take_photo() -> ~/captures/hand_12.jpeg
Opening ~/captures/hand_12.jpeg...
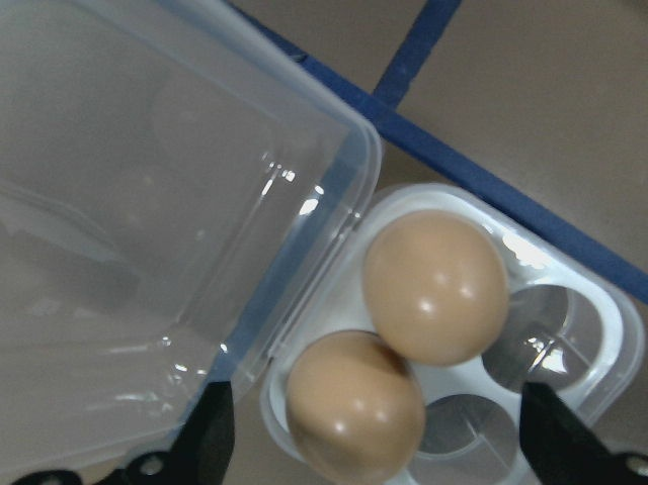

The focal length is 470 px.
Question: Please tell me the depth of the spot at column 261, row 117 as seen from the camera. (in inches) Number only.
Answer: 6.5

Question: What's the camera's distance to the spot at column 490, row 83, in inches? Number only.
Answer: 6.5

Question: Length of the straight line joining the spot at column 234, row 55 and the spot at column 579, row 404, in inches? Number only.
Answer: 6.6

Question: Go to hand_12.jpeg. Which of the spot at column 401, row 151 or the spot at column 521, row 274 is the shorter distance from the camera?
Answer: spot at column 521, row 274

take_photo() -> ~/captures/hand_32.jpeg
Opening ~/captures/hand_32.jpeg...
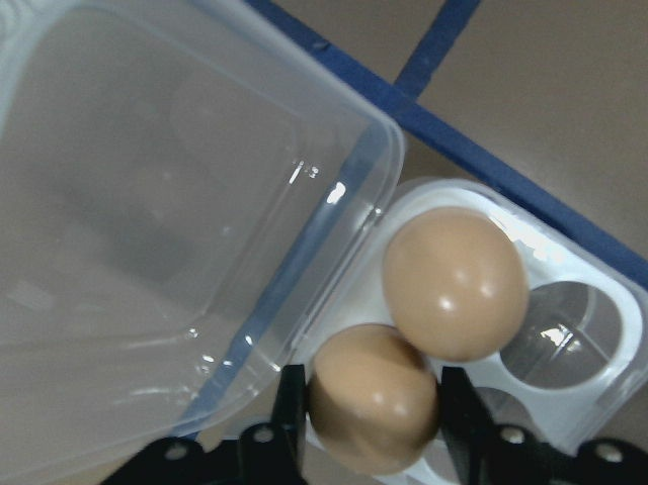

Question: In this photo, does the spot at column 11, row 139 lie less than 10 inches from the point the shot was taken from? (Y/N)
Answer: Y.

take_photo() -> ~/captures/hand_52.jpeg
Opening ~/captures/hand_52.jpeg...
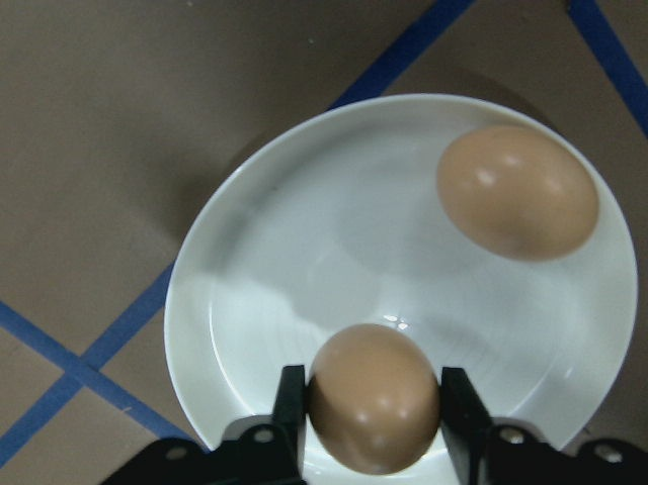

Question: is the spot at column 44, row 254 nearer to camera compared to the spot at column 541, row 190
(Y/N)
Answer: N.

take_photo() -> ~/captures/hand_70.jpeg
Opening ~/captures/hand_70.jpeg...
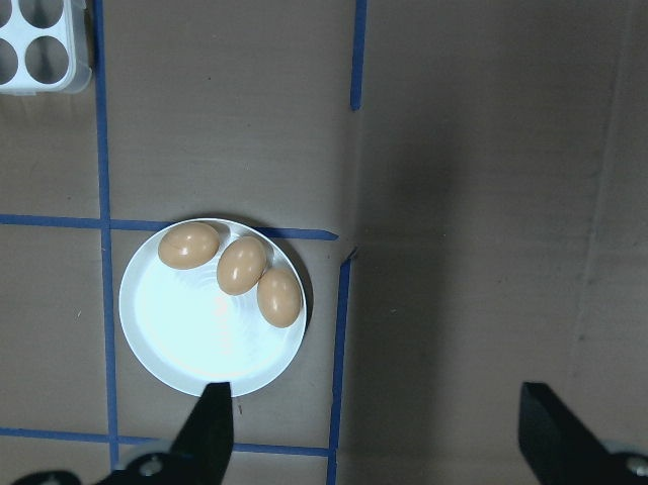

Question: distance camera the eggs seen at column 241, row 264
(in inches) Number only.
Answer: 16.6

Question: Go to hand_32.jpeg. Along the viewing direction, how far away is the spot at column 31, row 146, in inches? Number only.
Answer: 6.5

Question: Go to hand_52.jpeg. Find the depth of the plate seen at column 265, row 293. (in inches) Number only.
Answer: 7.3

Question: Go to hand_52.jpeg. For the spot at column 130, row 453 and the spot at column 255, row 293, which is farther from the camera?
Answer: spot at column 130, row 453

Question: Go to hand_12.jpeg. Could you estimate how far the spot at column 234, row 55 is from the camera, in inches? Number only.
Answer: 6.3

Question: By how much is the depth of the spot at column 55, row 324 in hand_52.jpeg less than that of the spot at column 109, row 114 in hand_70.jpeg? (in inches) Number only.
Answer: 9.8

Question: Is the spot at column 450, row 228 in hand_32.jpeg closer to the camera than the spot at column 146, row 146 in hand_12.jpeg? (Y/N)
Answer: Y.

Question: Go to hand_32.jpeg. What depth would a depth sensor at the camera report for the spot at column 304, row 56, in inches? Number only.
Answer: 6.3

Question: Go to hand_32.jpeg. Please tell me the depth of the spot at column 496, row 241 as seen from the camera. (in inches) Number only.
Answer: 4.9

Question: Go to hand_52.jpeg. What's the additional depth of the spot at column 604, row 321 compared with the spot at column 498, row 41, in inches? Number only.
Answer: 1.3

